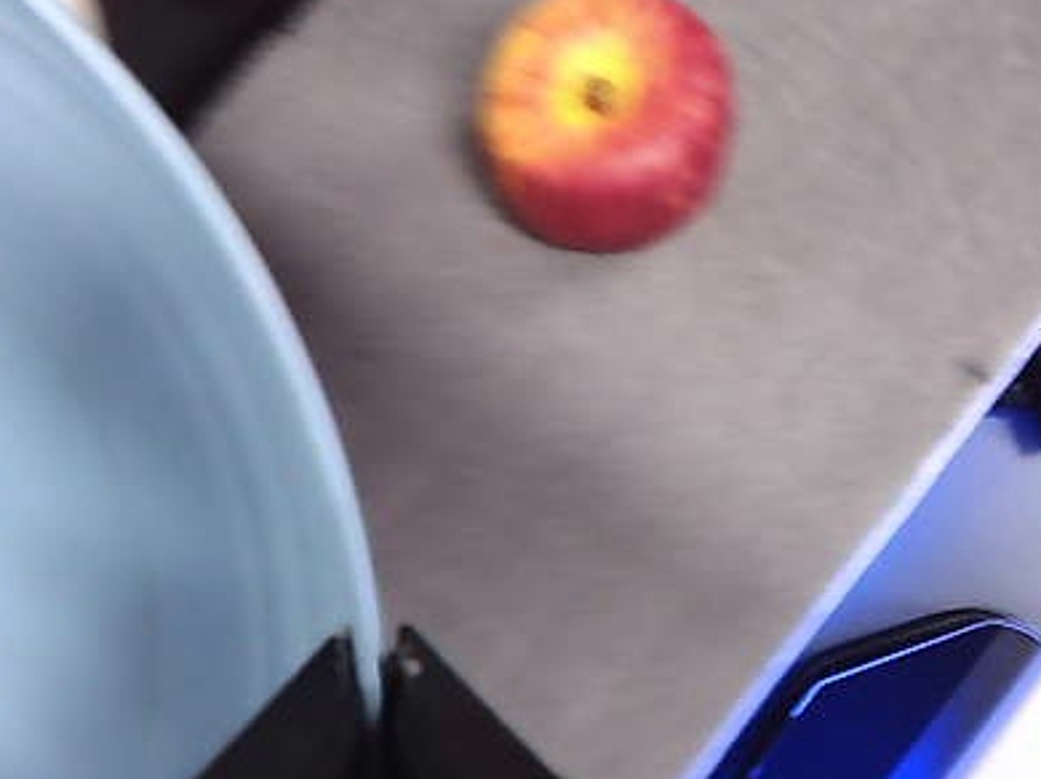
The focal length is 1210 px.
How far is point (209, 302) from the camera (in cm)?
14.0
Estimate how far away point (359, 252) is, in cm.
39.2
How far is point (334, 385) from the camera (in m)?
0.38
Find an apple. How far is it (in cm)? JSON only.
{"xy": [607, 89], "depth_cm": 32.6}
